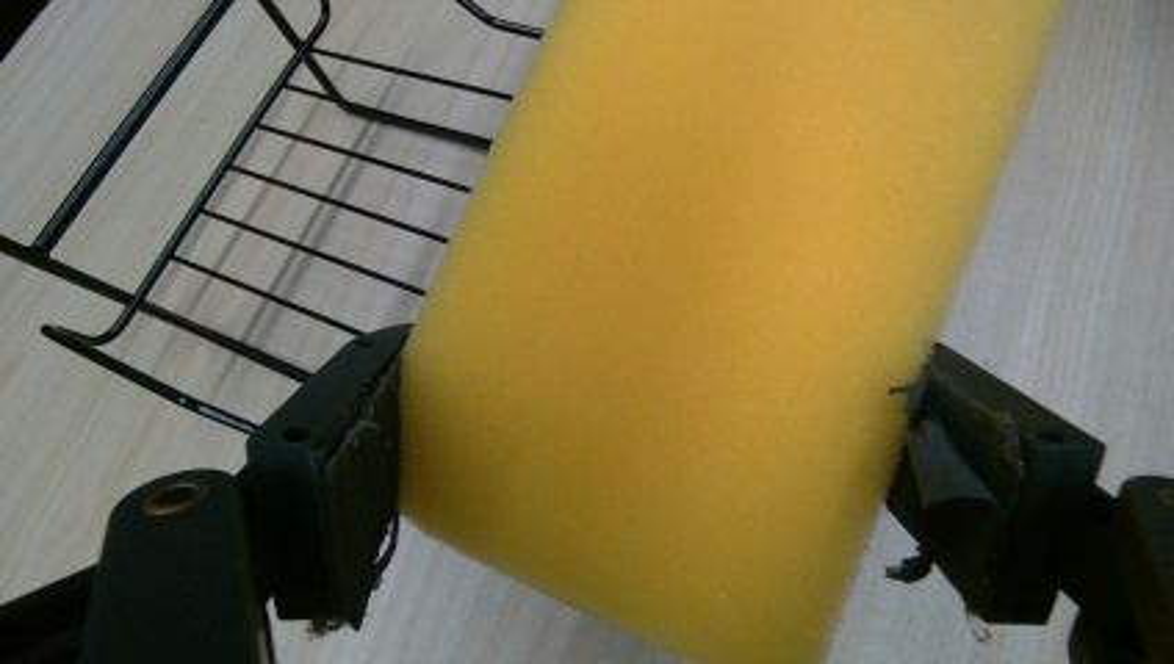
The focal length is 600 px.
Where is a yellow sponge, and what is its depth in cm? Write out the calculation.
Location: (707, 255)
Opposite edges: (482, 185), (927, 347)
Apparent size = √((927 − 482)² + (347 − 185)²) = 474 px
True size ≈ 6.6 cm
Depth = focal length × true size / apparent size = 600 × 6.6 / 474 = 8.4 cm
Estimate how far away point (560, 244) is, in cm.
8.1
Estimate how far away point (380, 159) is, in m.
0.239
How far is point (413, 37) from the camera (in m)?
0.258
